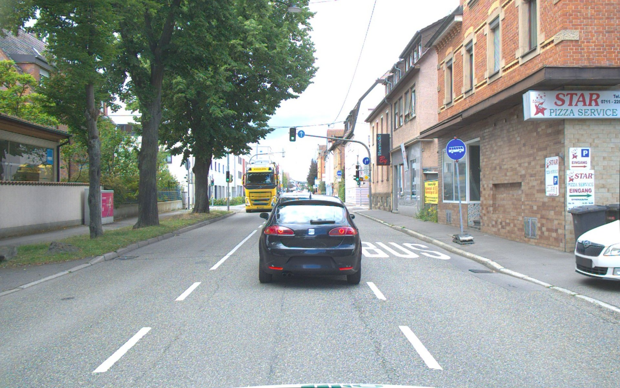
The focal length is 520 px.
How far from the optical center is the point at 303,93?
3275 cm

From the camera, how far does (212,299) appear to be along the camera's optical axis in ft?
24.8

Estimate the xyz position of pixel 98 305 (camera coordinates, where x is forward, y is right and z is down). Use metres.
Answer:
(7.48, -3.10, 1.56)

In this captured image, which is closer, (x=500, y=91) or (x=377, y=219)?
(x=500, y=91)

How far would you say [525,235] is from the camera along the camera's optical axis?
14.5m

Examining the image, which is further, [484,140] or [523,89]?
[484,140]

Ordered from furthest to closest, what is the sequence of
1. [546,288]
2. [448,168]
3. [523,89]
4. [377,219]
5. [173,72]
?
1. [377,219]
2. [448,168]
3. [173,72]
4. [523,89]
5. [546,288]

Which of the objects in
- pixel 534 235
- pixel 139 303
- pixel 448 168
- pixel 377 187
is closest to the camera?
pixel 139 303

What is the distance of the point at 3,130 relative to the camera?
69.5ft

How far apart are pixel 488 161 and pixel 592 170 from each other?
197 inches

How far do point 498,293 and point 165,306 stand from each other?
502 cm

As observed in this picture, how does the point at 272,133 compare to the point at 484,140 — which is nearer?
the point at 484,140

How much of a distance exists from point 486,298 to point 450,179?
1493 cm

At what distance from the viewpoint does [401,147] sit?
30.6 meters

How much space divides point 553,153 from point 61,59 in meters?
12.6

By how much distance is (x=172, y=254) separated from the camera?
1365 centimetres

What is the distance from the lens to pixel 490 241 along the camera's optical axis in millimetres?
14935

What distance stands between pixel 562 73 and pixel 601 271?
4833 mm

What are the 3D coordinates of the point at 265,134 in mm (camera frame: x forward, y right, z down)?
(31993, -3025, -3270)

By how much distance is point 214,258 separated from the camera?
40.3 ft

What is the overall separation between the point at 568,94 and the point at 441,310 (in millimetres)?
7549

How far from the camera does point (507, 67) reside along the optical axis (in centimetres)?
1564

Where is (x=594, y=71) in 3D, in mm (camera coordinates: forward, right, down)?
(11449, 6148, -2484)
